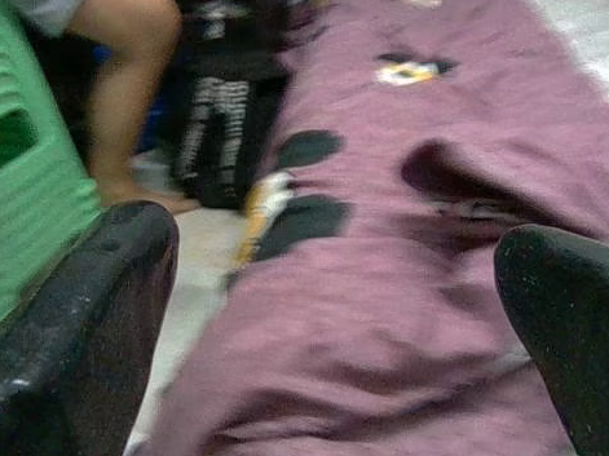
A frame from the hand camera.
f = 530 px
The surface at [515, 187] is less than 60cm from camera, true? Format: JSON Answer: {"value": true}
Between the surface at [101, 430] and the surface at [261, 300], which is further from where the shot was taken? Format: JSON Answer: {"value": "surface at [261, 300]"}
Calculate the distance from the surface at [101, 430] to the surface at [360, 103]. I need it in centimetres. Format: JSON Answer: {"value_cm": 62.7}
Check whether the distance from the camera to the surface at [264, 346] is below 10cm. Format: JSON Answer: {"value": false}
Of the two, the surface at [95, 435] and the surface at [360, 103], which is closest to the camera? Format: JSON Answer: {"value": "surface at [95, 435]"}
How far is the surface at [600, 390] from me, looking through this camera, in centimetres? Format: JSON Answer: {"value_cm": 7.4}
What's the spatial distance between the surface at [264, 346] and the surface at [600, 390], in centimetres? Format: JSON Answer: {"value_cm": 25.4}
